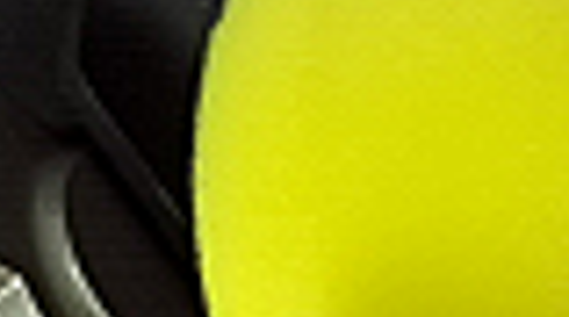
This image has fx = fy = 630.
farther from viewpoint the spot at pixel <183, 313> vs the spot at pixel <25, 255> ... The spot at pixel <183, 313>.
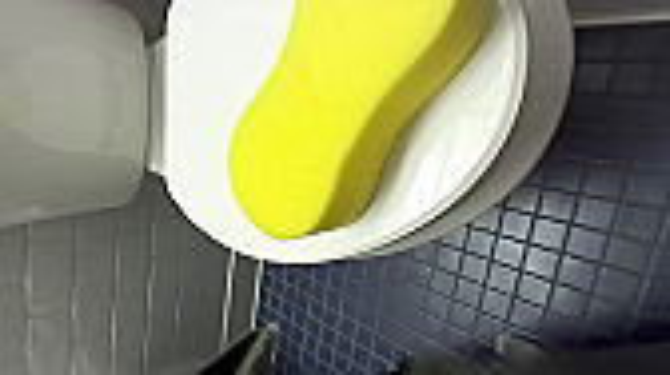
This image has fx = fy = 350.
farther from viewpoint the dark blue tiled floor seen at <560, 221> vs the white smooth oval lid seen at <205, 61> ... The dark blue tiled floor.
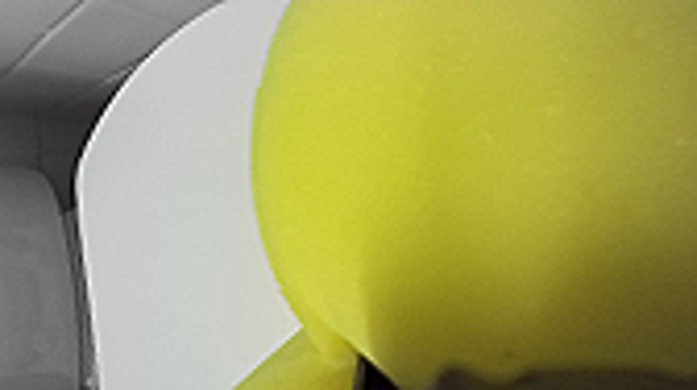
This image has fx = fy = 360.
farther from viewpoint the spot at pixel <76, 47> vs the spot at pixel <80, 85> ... The spot at pixel <80, 85>.
